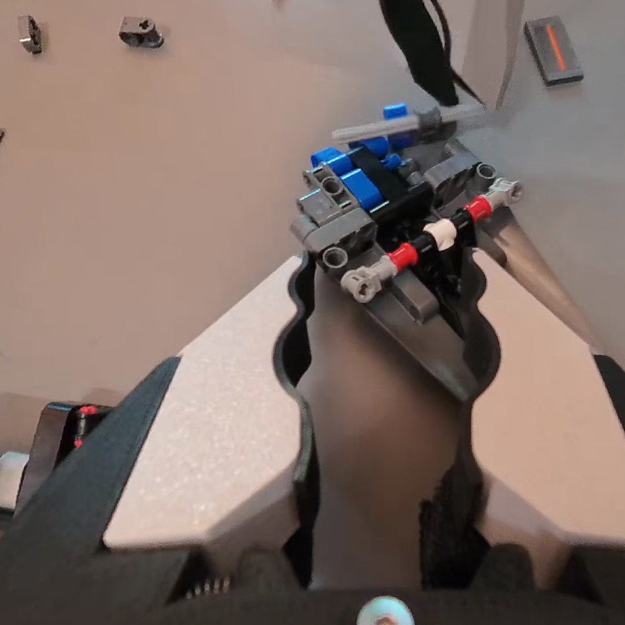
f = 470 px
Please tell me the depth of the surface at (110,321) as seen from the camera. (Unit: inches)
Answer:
~6.9 inches
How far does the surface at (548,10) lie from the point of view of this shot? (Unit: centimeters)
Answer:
~18.8 centimeters
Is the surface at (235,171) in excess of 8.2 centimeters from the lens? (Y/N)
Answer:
Y
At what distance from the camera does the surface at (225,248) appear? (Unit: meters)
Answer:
~0.178 meters
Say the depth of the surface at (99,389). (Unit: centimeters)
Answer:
~16.9 centimeters
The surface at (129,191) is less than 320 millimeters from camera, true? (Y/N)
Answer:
Y
